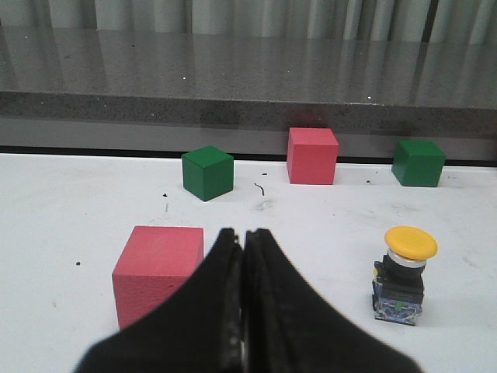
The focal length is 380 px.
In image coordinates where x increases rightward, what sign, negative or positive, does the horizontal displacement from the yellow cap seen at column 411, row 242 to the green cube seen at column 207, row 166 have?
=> negative
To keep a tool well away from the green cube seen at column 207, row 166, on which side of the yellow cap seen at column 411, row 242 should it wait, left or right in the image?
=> right
